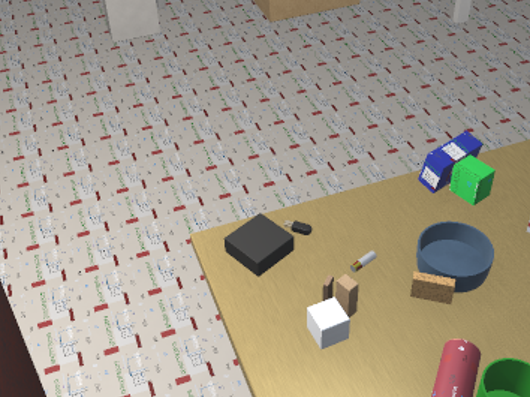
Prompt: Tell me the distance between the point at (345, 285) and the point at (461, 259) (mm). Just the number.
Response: 241

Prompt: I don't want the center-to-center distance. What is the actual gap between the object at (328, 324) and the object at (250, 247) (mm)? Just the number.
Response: 127

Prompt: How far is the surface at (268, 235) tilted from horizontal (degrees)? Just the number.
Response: 0

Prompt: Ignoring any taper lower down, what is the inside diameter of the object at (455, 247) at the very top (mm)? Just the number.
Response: 116

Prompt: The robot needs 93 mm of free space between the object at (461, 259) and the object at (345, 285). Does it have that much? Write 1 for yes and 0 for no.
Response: 1

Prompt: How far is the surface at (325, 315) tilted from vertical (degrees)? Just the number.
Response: 90

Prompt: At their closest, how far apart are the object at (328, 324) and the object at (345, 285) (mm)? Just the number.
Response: 11

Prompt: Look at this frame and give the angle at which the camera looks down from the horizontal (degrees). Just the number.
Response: 43

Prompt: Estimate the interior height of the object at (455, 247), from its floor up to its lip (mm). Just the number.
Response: 39

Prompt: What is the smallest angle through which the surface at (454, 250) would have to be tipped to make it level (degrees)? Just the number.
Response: 0

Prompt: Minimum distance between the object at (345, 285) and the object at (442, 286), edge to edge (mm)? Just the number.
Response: 94

